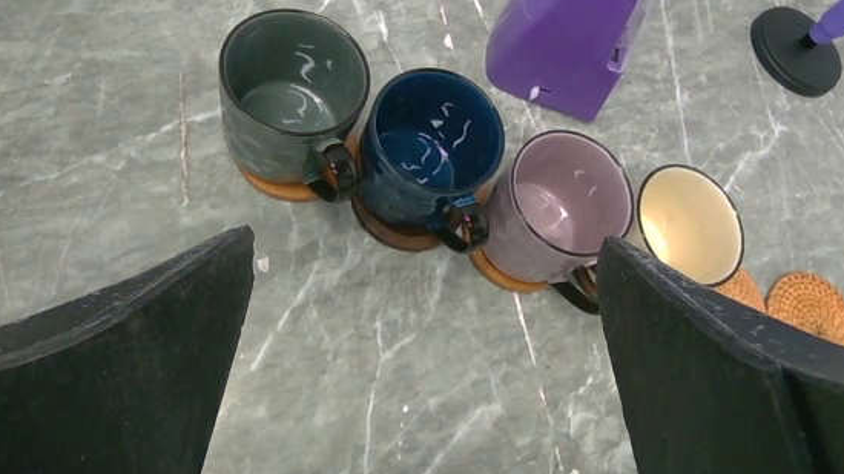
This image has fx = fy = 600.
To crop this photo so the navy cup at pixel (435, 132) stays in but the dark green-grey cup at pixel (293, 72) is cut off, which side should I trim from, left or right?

left

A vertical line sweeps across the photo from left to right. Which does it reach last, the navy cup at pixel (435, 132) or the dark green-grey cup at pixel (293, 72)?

the navy cup

